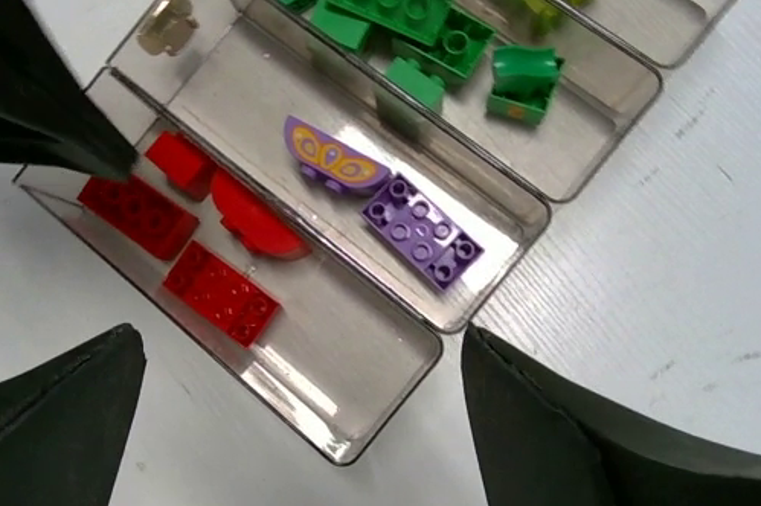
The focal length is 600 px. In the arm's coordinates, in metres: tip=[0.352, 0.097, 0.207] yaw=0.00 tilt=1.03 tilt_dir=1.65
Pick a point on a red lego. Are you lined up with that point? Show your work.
Red lego: at (220, 294)
Going straight down, the gripper lands at: (360, 350)
Error right in the picture ≈ -0.077 m
Error up in the picture ≈ 0.030 m
Picture right, in the arm's axes = (cos(yaw), sin(yaw)) = (cos(0.00), sin(0.00)) = (1.000, 0.000)
Picture up, in the arm's axes = (-sin(yaw), cos(yaw)) = (0.000, 1.000)
Move = error right × picture right + error up × picture up = -0.077 × (1.000, 0.000) + 0.030 × (0.000, 1.000) = (-0.077, 0.030) m
Target = tip + move = (0.352, 0.097) + (-0.077, 0.030) = (0.275, 0.127) m
Distance to move = √((-0.077)² + 0.030²) = 0.083 m
Lined up (within 0.02 m)? 0.083 ≥ 0.02, so no
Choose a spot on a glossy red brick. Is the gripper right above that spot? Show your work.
Glossy red brick: at (250, 218)
Going straight down, the gripper lands at: (360, 350)
Error right in the picture ≈ -0.057 m
Error up in the picture ≈ 0.070 m
Picture right, in the arm's axes = (cos(yaw), sin(yaw)) = (cos(0.00), sin(0.00)) = (1.000, 0.000)
Picture up, in the arm's axes = (-sin(yaw), cos(yaw)) = (0.000, 1.000)
Move = error right × picture right + error up × picture up = -0.057 × (1.000, 0.000) + 0.070 × (0.000, 1.000) = (-0.057, 0.070) m
Target = tip + move = (0.352, 0.097) + (-0.057, 0.070) = (0.295, 0.167) m
Distance to move = √((-0.057)² + 0.070²) = 0.090 m
Lined up (within 0.02 m)? 0.090 ≥ 0.02, so no
